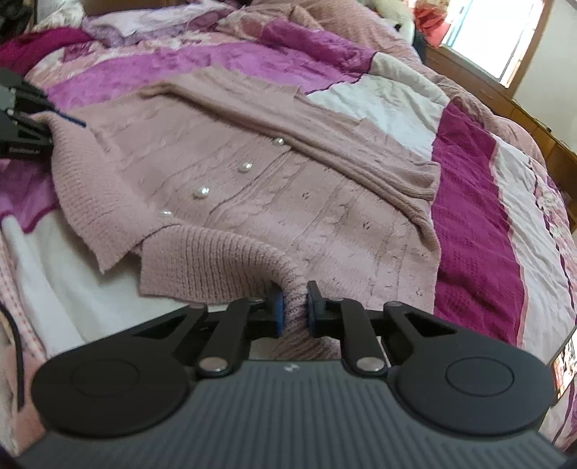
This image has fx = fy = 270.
Estimate how far from the lens the point at 293,174 is. Measure in cm. Tell me briefly. Depth: 28.5 cm.
Hey, which is nearer the camera, the point at 502,143 or the point at 381,258? Tell me briefly. Should be the point at 381,258.
Of the two, the point at 258,155 and the point at 451,284, which is closest to the camera? Tell me briefly. The point at 451,284 is nearer.
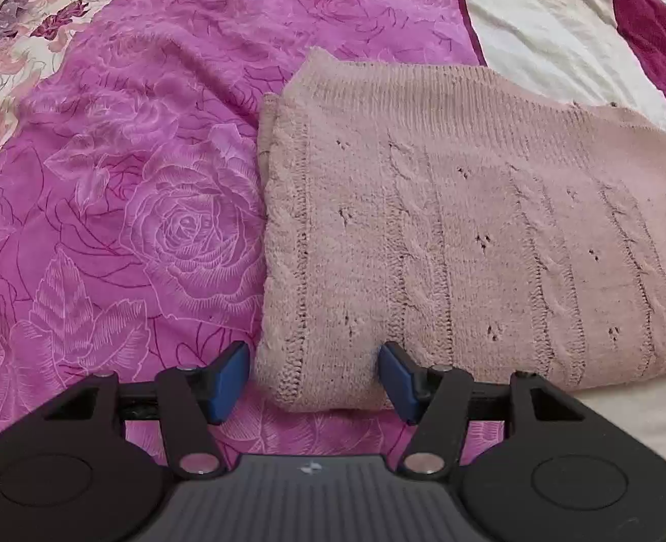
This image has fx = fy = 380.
Estimate how far from the lens the point at 273,28 is. Measure in cm. Tell me briefly. Depth: 27.1 cm.
Hey, which is nearer the camera, the point at 401,164 or the point at 223,320? Tell me briefly. Should be the point at 223,320.
Of the two, the point at 242,430 and the point at 267,92, which is closest to the camera? Tell me briefly. The point at 242,430 is nearer.
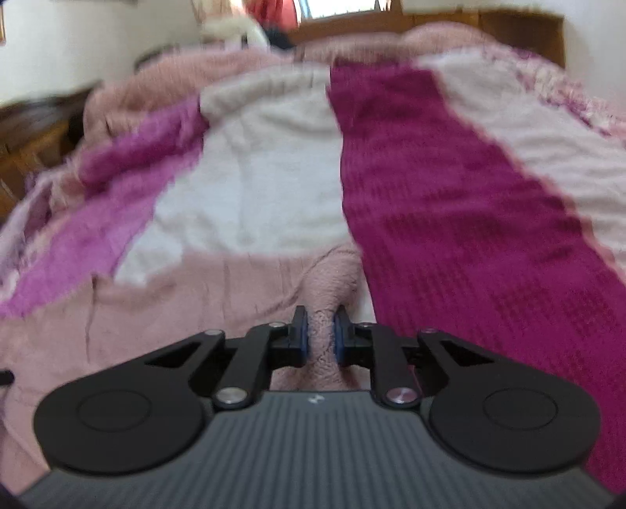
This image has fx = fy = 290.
Estimate how far from the lens the point at 154,258 is. Measure in cm. Tell me briefly. Depth: 28.0 cm.
Hey, which is nearer the camera, the point at 511,51 or the point at 565,231? Tell me briefly. Should be the point at 565,231.
Of the two, the point at 438,241 and the point at 419,39, which is closest to the camera? Tell me briefly. The point at 438,241 is nearer.
